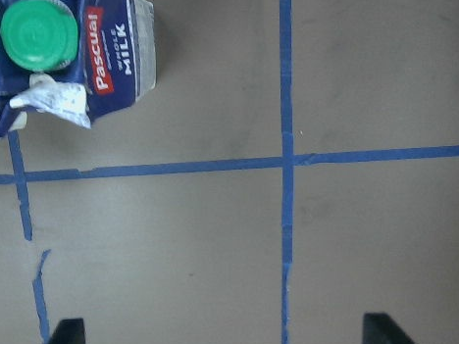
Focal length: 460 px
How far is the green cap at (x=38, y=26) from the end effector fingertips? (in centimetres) 14.3 centimetres.
